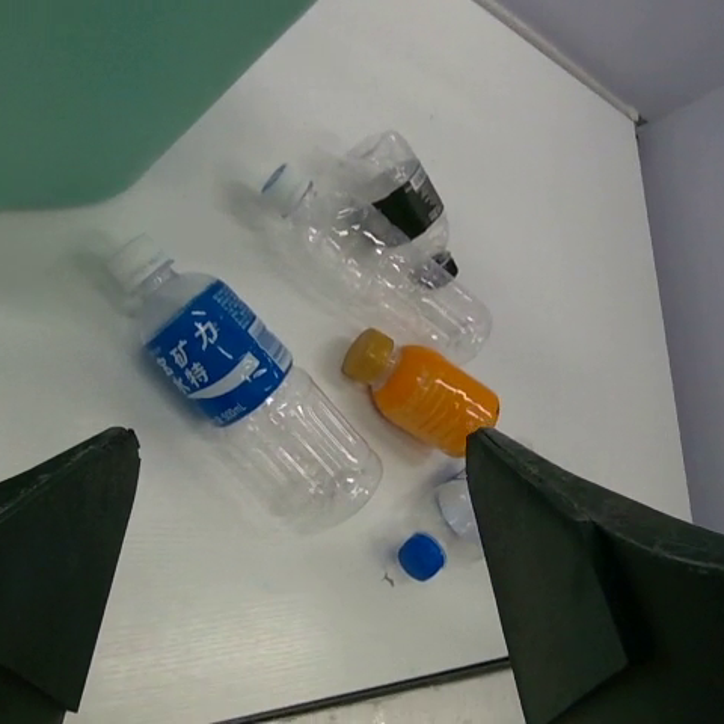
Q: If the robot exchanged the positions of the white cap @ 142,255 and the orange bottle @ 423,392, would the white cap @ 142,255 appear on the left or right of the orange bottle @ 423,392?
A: Right.
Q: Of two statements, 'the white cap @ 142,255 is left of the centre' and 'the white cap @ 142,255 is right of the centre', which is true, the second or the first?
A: The first.
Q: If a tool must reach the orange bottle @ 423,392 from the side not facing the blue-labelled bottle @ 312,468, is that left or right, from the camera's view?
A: Right.
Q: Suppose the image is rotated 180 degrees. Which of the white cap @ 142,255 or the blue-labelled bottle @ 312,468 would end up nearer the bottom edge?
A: The white cap.
